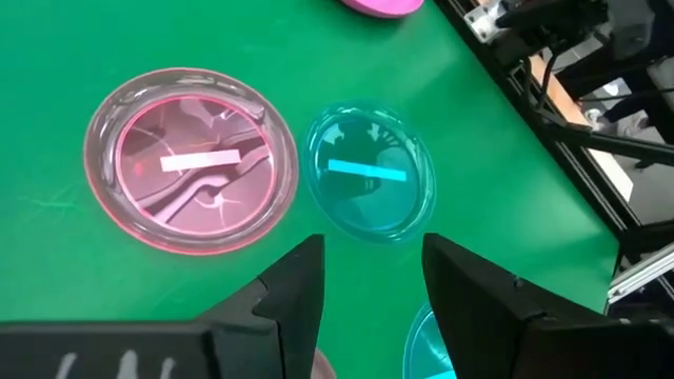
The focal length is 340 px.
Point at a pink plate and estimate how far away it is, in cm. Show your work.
Location: (192, 158)
Edges: (191, 68), (191, 255)
Span in pixels = 255 - 68 = 187 px
True span ≈ 15.7 cm
Depth = focal length × true span / span in pixels = 340 × 15.7 / 187 = 28.5 cm
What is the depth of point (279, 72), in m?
0.341
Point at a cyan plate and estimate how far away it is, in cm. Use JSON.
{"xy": [371, 183], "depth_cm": 35.1}
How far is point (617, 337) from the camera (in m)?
0.039
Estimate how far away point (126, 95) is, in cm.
25.9
